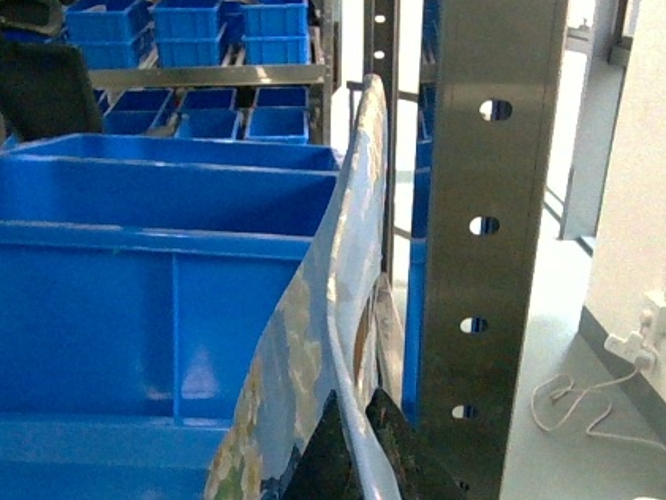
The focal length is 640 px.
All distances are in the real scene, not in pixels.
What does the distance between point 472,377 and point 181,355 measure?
0.24 metres

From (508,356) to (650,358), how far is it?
5.223 ft

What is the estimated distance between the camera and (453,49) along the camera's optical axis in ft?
0.81

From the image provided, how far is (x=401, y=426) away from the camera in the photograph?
84 millimetres

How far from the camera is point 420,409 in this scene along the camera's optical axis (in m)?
0.32

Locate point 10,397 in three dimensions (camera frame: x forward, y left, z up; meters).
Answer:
(0.475, 0.248, -0.114)

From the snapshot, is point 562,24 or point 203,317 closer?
point 562,24

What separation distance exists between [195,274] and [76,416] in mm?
149

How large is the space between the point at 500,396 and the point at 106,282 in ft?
0.93

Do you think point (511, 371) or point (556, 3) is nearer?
point (556, 3)

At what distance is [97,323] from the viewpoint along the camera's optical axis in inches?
18.10

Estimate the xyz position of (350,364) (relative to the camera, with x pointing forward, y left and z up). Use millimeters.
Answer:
(96, -3, -17)

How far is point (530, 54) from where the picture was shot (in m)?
0.25

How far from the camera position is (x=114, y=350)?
467 millimetres

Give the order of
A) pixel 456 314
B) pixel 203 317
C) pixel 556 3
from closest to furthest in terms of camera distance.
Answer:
pixel 556 3, pixel 456 314, pixel 203 317

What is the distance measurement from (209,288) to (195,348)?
50 millimetres

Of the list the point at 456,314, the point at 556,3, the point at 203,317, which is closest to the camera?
the point at 556,3

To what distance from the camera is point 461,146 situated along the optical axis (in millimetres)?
261

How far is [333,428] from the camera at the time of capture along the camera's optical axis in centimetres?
8.3

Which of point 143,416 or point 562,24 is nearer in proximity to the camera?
point 562,24

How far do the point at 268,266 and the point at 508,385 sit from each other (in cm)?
20.1

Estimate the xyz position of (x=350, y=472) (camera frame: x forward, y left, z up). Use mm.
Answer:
(76, -2, -27)

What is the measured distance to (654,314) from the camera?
164.8cm
